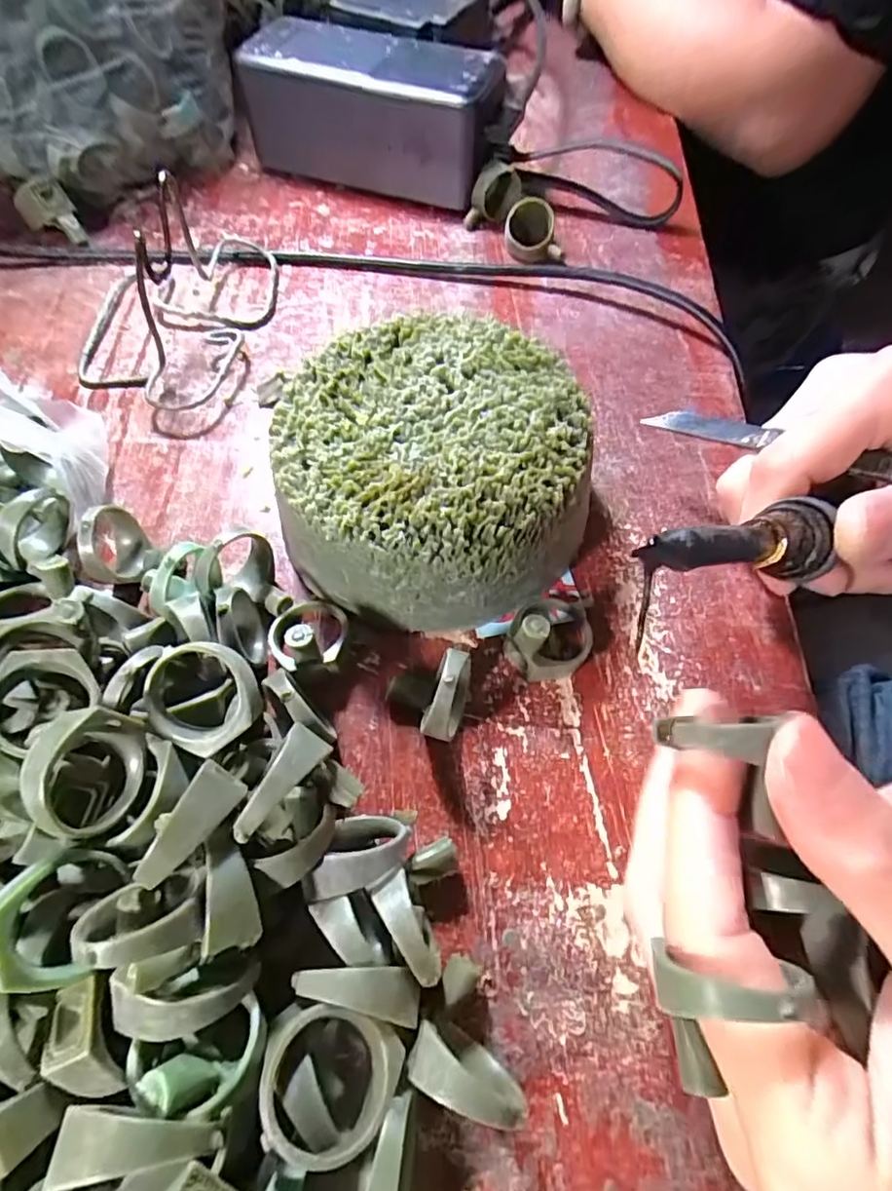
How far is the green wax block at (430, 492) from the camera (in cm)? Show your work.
Edge pixels: (269, 457), (593, 457)
True size ~ 11.0 cm
Size in pixels = 593 - 269 = 324 px
Focal length ~ 550 px
Distance = focal length * true size / size in pixels = 550 * 11.0 / 324 = 18.7 cm
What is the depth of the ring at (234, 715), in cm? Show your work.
Edge pixels: (143, 700), (262, 700)
True size ~ 3.0 cm
Size in pixels = 262 - 143 = 119 px
Distance = focal length * true size / size in pixels = 550 * 3.0 / 119 = 13.9 cm
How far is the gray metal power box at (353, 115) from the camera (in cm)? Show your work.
Edge pixels: (234, 64), (501, 109)
True size ~ 14.4 cm
Size in pixels = sqrt((501 - 234)**2 + (109 - 64)**2) = 271 px
Distance = focal length * true size / size in pixels = 550 * 14.4 / 271 = 29.2 cm
